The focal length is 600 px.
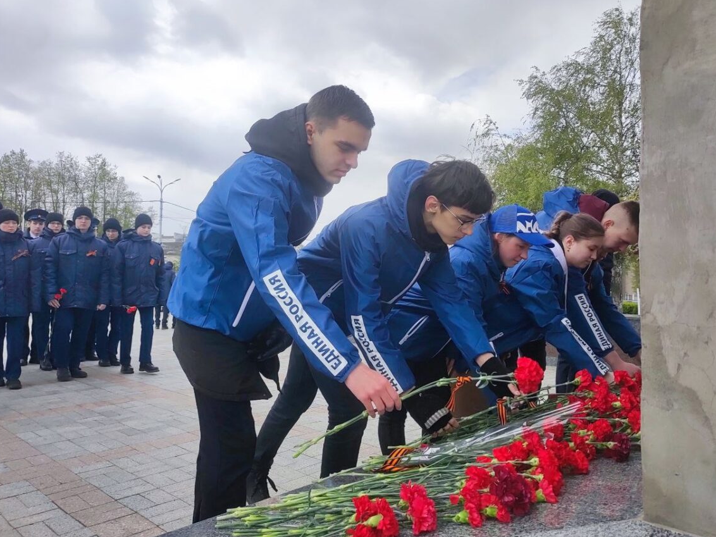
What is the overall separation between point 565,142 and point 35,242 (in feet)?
57.8

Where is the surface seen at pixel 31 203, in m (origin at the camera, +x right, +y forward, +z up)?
(-17.04, 31.44, 3.40)

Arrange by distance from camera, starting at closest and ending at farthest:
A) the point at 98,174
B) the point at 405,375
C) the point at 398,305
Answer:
the point at 405,375 < the point at 398,305 < the point at 98,174

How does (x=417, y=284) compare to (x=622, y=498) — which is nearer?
(x=622, y=498)

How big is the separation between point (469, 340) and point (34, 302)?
20.9ft

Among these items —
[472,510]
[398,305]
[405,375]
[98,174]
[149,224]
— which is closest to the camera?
[472,510]

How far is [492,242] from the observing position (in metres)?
3.40

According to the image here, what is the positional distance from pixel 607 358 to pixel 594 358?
31 cm

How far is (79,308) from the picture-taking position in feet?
25.7

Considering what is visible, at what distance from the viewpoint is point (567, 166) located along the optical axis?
2056cm

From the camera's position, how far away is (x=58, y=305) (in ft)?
24.9

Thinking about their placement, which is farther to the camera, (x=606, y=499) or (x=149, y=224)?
(x=149, y=224)

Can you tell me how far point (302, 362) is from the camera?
10.4 feet

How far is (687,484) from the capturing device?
60.7 inches

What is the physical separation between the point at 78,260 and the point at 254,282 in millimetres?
6741

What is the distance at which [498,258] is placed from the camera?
11.1 ft

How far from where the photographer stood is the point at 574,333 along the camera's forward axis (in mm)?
3336

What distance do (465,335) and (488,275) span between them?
0.63 meters

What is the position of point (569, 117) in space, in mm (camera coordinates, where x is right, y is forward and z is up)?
(7434, 21007, 5288)

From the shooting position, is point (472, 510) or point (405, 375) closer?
point (472, 510)

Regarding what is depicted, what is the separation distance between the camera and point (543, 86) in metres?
21.3

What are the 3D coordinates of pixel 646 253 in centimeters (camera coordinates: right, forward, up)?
(79, 163, 4)

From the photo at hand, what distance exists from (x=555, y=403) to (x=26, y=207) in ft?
112
